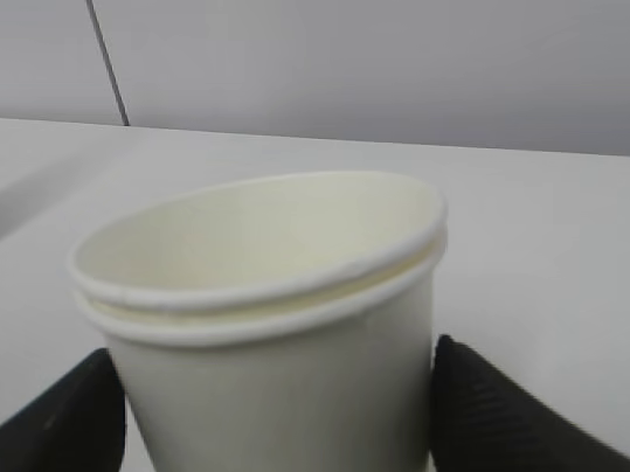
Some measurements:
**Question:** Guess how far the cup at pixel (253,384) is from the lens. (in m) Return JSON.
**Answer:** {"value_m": 0.09}

